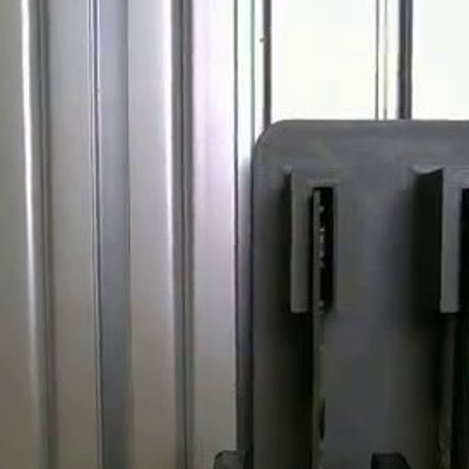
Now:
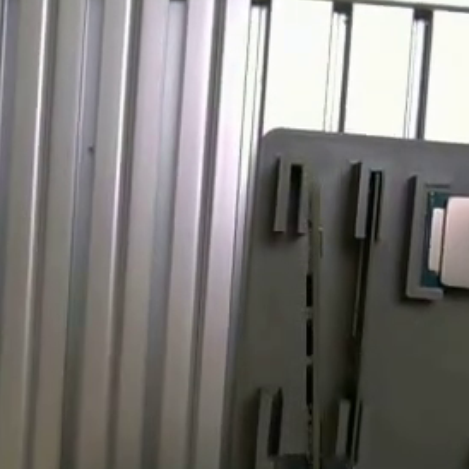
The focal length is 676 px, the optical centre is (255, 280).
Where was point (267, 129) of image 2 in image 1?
[274, 117]
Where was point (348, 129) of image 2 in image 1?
[416, 106]
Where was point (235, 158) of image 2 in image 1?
[222, 172]
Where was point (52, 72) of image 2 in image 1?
out of view
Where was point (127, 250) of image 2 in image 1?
[53, 338]
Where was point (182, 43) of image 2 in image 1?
out of view
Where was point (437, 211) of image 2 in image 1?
out of view
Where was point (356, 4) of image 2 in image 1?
out of view
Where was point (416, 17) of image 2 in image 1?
out of view
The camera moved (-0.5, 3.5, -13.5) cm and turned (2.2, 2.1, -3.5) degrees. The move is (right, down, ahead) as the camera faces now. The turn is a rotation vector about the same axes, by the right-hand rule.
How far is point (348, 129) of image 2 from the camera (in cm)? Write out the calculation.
In image 1: (416, 106)
Lens distortion: small
With the camera's turn undone = (416, 106) rotated by (-2.2, -2.1, 3.5) degrees = (398, 144)
Disparity in x = 398 - 348 = 50 px
Pixels from centre = 398 - 255 = 143 px
Depth = (focal length · move right - pixels from centre · move ahead) / disparity = (676 · (-0.5) - 143 · (-13.5)) / 50 = (-338 - (-1930.5)) / 50 = 1592.5 / 50 = 31.9 cm
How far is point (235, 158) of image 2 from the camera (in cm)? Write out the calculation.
In image 1: (222, 172)
Lens distortion: small
With the camera's turn undone = (222, 172) rotated by (-2.2, -2.1, 3.5) degrees = (203, 196)
Disparity in y = 196 - 158 = 38 px
Pixels from centre = 196 - 280 = -84 px
Depth = (focal length · move down - pixels from centre · move ahead) / disparity = (676 · 3.5 - (-84) · (-13.5)) / 38 = (2366 - 1134) / 38 = 1232 / 38 = 32.4 cm
